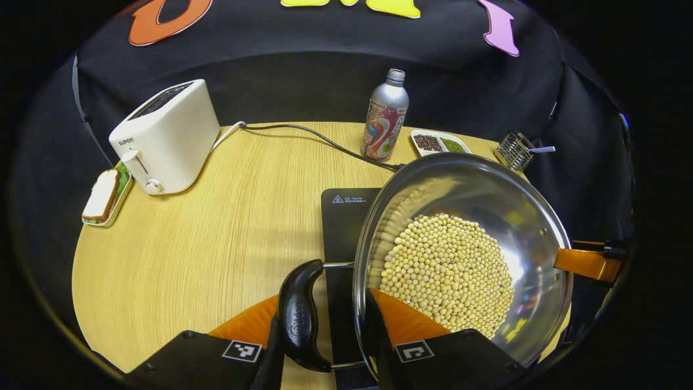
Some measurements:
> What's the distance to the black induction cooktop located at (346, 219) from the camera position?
The depth is 0.225 meters.
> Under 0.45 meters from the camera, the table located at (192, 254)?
yes
